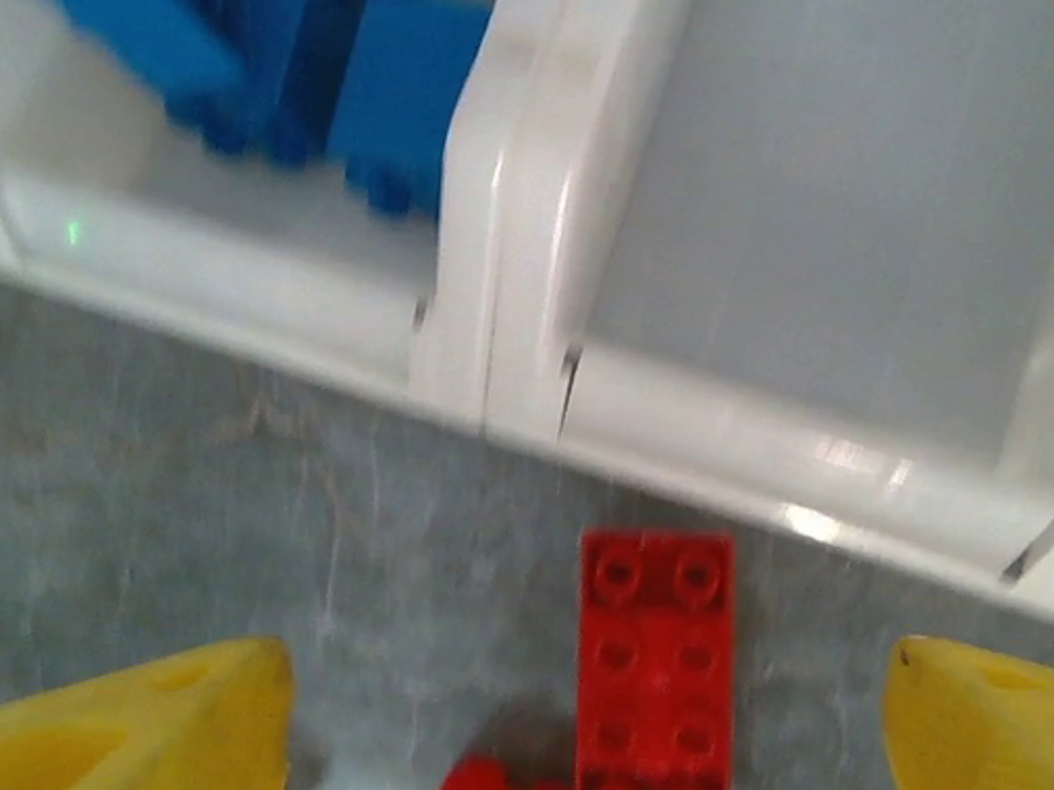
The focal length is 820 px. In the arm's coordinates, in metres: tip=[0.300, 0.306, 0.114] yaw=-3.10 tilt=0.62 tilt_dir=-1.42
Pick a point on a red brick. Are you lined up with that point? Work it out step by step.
Red brick: pixel (655, 691)
Spot straight below the gripper: (617, 599)
Gap right in the picture ≈ 0.007 m
Gap up in the picture ≈ -0.018 m
Picture right, in the arm's axes = (cos(yaw), sin(yaw)) = (cos(-3.10), sin(-3.10)) = (-0.999, -0.042)
Picture up, in the arm's axes = (-sin(yaw), cos(yaw)) = (0.042, -0.999)
Move = gap right * picture right + gap up * picture up = 0.007 * (-0.999, -0.042) + (-0.018) * (0.042, -0.999) = (-0.008, 0.018) m
New position = tip + move = (0.300, 0.306) + (-0.008, 0.018) = (0.292, 0.324) m
Distance to move = sqrt((-0.008)^2 + 0.018^2) = 0.01970 m
Lined up (within 0.02 m)? 0.01970 < 0.02, so yes
